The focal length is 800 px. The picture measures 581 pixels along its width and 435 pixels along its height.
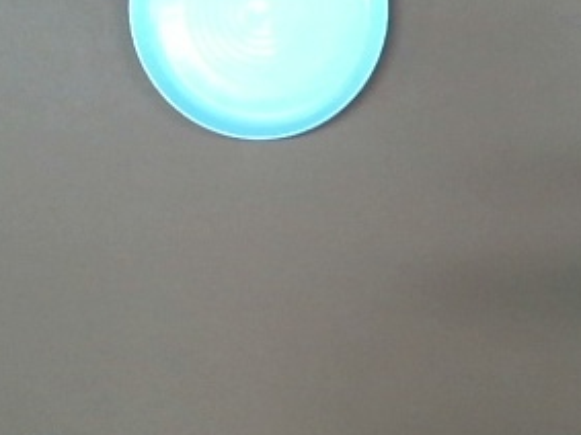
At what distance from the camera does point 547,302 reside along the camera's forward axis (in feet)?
1.964

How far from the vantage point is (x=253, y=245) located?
0.612 meters

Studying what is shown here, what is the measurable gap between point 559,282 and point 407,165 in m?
0.147

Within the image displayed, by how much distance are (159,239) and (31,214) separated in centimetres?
9.9

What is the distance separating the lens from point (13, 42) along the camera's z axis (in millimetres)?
603

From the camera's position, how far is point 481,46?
0.572 meters

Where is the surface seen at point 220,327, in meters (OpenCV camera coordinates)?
(-0.053, 0.084, 0.625)

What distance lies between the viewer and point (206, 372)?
2.073 feet

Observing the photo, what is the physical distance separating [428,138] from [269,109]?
11.9 centimetres

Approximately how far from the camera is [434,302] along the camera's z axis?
60.7cm

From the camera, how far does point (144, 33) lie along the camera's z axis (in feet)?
1.896

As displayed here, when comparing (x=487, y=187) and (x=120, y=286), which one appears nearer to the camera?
(x=487, y=187)

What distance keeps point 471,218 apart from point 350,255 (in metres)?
0.096

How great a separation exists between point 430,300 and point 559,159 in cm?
14.5

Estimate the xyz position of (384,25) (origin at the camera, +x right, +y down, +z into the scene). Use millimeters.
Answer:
(68, -138, 562)

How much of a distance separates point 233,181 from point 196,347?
13.4 cm

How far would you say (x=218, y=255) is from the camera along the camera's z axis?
615 mm

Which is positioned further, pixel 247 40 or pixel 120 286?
pixel 120 286

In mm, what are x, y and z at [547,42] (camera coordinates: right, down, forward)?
(189, -129, 567)

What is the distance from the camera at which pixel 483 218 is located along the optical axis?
59.3 centimetres

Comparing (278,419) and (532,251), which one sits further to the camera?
(278,419)
